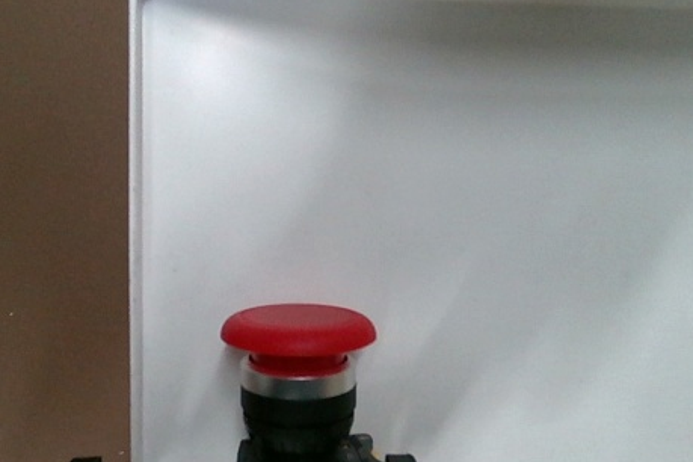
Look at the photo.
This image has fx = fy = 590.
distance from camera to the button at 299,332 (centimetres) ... 14.3
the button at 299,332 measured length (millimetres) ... 38
